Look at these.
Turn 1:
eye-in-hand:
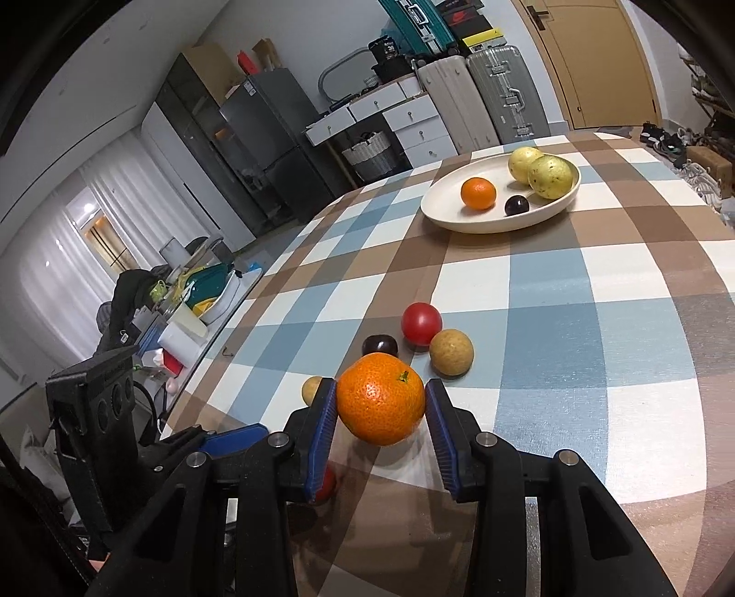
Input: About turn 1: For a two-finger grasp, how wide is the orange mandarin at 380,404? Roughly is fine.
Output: 37 mm or so.
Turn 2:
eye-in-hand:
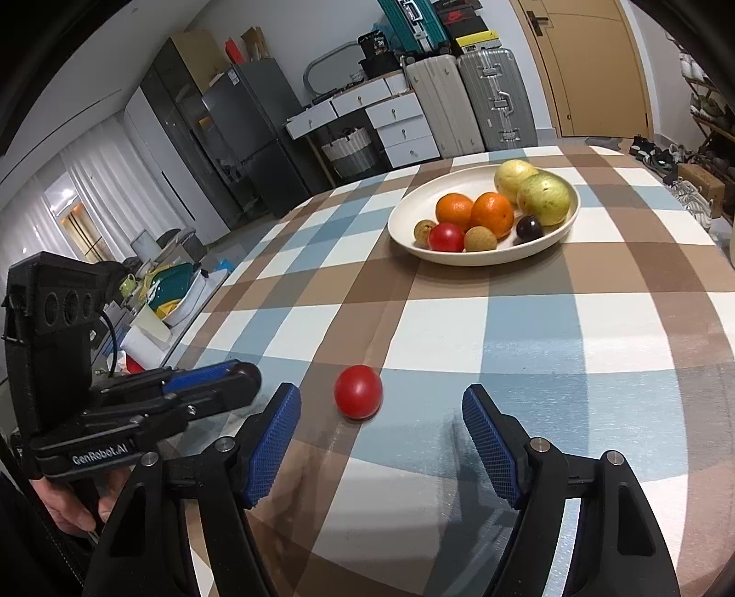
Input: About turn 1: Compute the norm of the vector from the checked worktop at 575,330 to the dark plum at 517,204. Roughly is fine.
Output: Roughly 143 mm.
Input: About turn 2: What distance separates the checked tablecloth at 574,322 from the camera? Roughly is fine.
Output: Looks like 148 mm.
